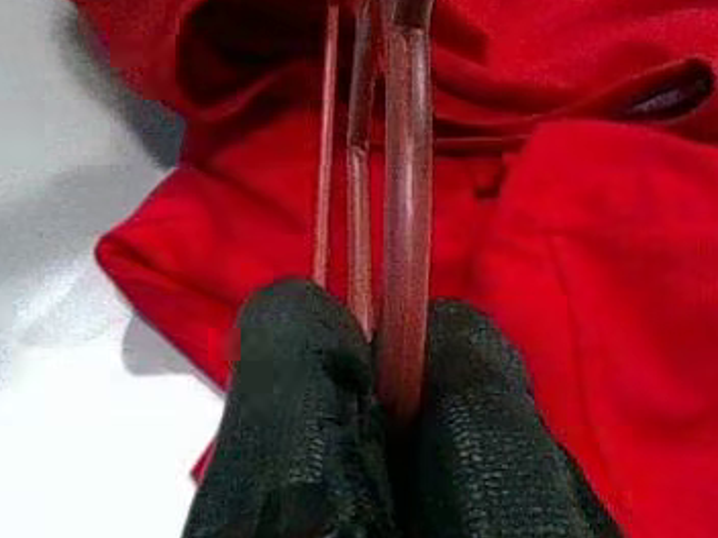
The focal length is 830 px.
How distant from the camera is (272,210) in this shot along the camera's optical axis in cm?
25.6

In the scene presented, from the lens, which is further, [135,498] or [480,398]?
[135,498]

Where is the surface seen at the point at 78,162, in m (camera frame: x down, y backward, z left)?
(-0.040, -0.309, 0.107)

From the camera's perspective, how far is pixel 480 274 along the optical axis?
19.8 cm

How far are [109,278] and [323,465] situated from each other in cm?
21.2

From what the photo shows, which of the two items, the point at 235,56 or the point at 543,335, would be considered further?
the point at 235,56

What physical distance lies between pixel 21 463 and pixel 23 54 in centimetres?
24.1

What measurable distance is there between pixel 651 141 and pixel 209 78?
5.72 inches

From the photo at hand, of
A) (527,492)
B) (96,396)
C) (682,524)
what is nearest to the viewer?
(527,492)

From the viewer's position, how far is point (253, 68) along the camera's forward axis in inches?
11.28

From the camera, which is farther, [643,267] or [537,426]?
[643,267]

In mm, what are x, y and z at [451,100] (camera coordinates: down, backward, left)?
(-54, -271, -29)

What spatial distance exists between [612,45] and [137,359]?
7.04 inches

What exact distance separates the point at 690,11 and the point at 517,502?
271 mm

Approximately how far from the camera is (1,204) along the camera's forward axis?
288 mm

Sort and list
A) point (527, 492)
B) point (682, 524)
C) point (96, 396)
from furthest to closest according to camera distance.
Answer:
point (96, 396), point (682, 524), point (527, 492)

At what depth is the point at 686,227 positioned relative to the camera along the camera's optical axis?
8.02 inches

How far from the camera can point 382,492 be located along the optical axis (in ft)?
0.209

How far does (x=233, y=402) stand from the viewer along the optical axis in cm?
7.1

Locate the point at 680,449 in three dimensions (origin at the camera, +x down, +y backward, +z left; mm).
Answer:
(37, -177, -66)

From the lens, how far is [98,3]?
271 millimetres

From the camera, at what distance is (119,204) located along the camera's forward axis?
11.33 inches

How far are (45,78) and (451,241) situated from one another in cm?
22.5
